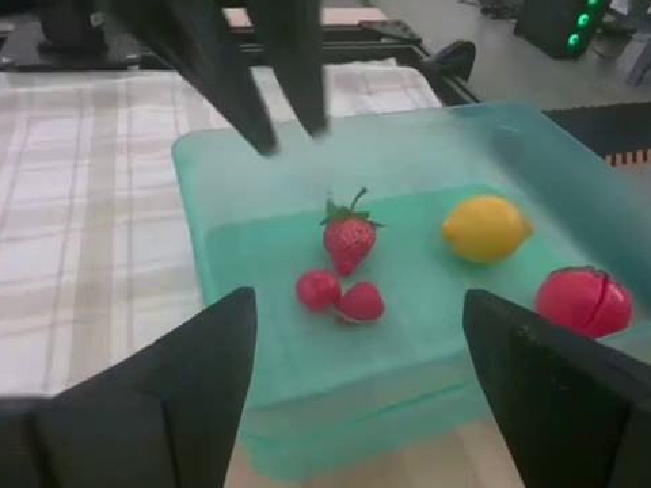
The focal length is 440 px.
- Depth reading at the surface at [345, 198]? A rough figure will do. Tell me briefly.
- The camera is 327 millimetres from the surface at [345, 198].
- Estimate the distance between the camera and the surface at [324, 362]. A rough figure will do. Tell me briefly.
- I'd estimate 237 millimetres.
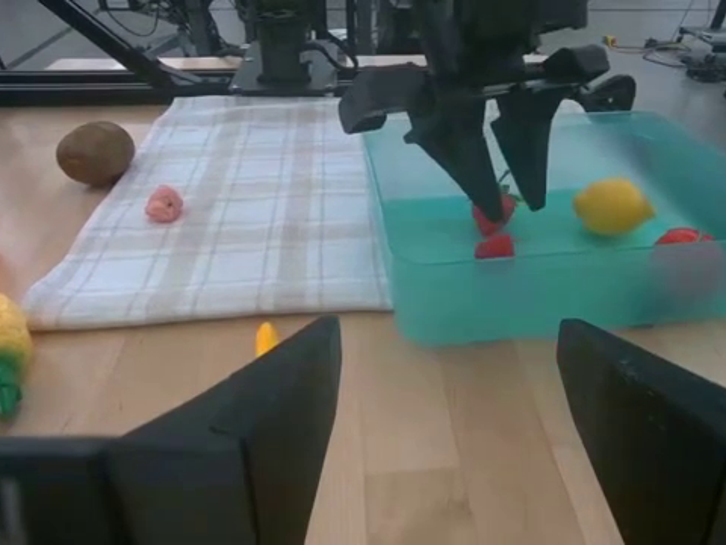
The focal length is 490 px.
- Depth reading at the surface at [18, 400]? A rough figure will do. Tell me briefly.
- The camera is 268 millimetres from the surface at [18, 400].
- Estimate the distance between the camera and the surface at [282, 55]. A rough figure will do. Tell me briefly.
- I'd estimate 581 millimetres.
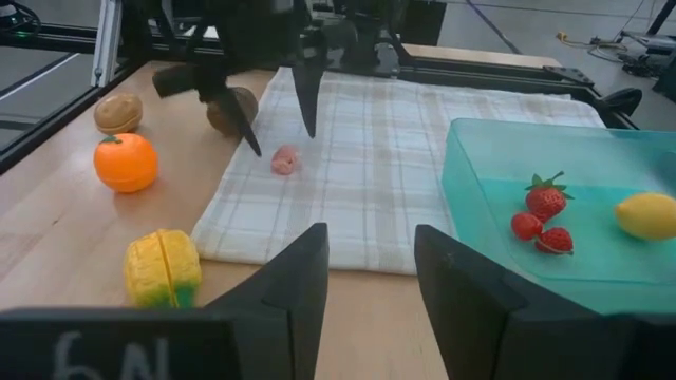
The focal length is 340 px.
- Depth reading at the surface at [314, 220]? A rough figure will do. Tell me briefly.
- The camera is 312 millimetres from the surface at [314, 220].
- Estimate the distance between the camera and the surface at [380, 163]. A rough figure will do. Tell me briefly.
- I'd estimate 384 millimetres.
